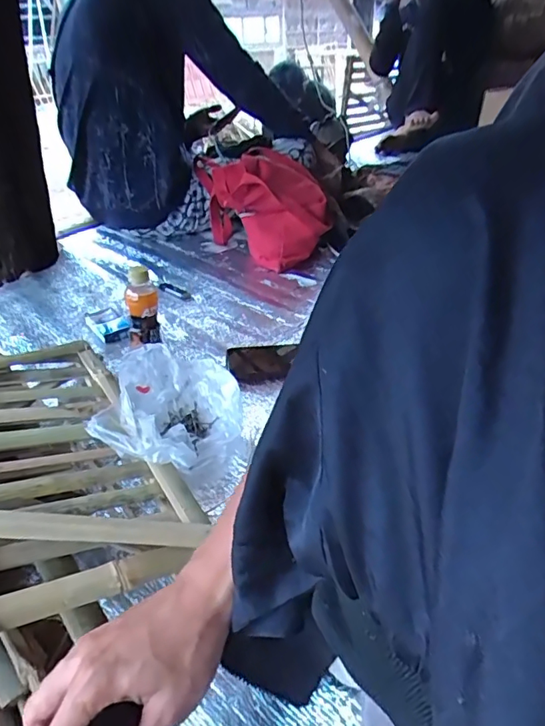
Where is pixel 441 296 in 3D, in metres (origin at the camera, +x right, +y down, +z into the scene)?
(0.068, -0.027, 0.206)

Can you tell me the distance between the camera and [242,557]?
30.4 centimetres

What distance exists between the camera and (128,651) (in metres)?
0.309

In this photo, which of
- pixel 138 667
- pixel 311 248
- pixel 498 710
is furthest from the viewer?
pixel 311 248

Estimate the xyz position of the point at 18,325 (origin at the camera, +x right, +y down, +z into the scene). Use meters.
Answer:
(-0.461, -0.068, 0.923)

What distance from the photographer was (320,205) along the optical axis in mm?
1111

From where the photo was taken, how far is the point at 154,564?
46.8 centimetres

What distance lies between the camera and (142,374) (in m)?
0.693

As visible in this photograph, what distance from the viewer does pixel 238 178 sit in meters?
1.080

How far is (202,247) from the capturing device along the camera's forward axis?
1.257 m

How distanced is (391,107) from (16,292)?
1612 mm

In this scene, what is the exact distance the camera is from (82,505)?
1.679 feet

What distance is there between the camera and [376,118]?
8.139ft

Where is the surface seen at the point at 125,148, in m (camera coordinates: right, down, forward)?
(-0.327, -0.479, 1.134)

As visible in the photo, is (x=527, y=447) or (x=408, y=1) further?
(x=408, y=1)

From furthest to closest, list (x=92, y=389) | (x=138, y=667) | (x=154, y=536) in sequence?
(x=92, y=389)
(x=154, y=536)
(x=138, y=667)

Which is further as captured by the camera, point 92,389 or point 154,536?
point 92,389

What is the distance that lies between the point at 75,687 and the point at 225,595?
0.329 ft

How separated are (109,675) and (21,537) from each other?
0.649 feet

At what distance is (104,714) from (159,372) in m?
0.477

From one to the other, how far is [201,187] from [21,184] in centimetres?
39.8

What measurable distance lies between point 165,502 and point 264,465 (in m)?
0.326
